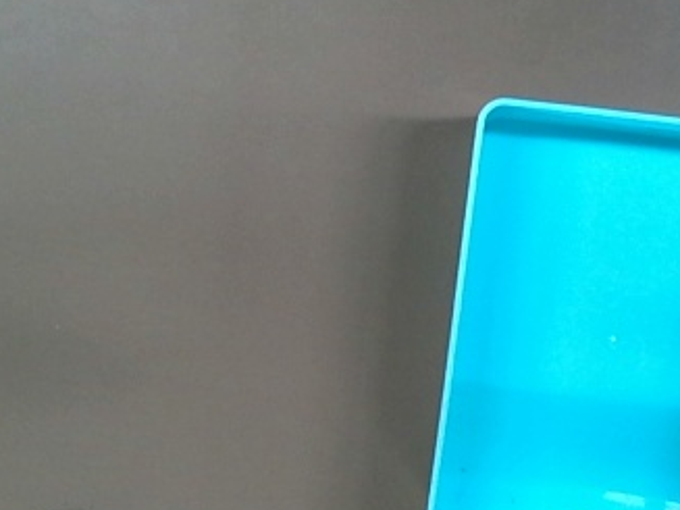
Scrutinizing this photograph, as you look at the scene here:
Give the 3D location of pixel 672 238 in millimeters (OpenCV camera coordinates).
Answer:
(222, -11, 525)

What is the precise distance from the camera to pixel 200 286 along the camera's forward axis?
570 mm

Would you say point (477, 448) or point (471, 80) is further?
point (477, 448)

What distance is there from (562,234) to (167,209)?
270 millimetres

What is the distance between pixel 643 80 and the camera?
0.515 metres

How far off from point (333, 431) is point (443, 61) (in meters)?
0.268

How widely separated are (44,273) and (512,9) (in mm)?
371

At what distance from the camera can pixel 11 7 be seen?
55.3 cm

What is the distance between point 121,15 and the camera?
54.5 centimetres

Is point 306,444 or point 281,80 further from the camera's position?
point 306,444

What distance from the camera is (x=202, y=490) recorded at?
23.42 inches

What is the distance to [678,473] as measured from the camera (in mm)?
550

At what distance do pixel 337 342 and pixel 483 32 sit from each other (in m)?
0.232

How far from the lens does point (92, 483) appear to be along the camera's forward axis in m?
0.604

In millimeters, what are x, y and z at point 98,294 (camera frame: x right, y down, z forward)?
(-170, 28, 580)

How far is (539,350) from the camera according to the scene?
548 mm

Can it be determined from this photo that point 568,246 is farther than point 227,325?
No

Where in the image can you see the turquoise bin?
[662, 128]
